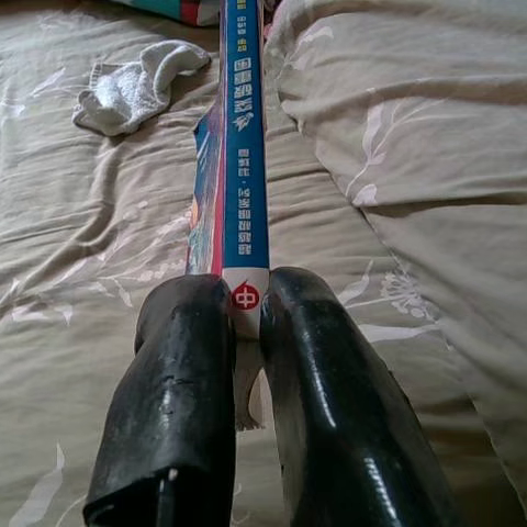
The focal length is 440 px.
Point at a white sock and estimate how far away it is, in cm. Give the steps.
Pixel: (134, 86)
Edges: (76, 126), (191, 44)
Size in pixels = sqrt((191 - 76)^2 + (126 - 44)^2) = 141 px
Actual size ≈ 20.7 cm
Depth = focal length * actual size / size in pixels = 440 * 20.7 / 141 = 64.6 cm
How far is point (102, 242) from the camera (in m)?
0.476
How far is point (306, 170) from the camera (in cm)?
49.1
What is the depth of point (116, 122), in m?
0.583
